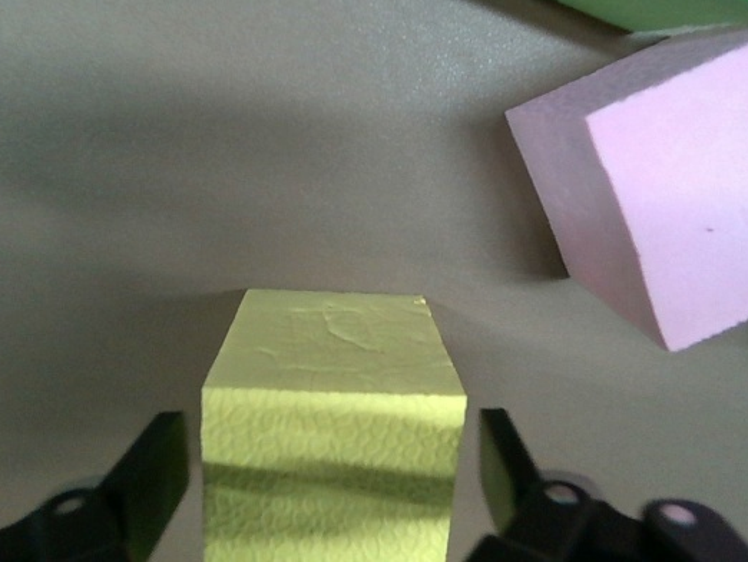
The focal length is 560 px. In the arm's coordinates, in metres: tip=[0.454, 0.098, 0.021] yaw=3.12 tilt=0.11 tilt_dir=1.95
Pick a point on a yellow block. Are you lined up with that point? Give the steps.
Yellow block: at (331, 370)
Where the gripper would land: (333, 422)
Gap right in the picture ≈ 0.001 m
Gap up in the picture ≈ 0.031 m
Picture right, in the arm's axes = (cos(yaw), sin(yaw)) = (cos(3.12), sin(3.12)) = (-1.000, 0.022)
Picture up, in the arm's axes = (-sin(yaw), cos(yaw)) = (-0.022, -1.000)
Move = gap right × picture right + gap up × picture up = 0.001 × (-1.000, 0.022) + 0.031 × (-0.022, -1.000) = (-0.002, -0.031) m
Goal = tip + move = (0.454, 0.098) + (-0.002, -0.031) = (0.452, 0.067) m
Distance to move = √((-0.002)² + (-0.031)²) = 0.031 m
Lined up (within 0.02 m)? 0.031 ≥ 0.02, so no
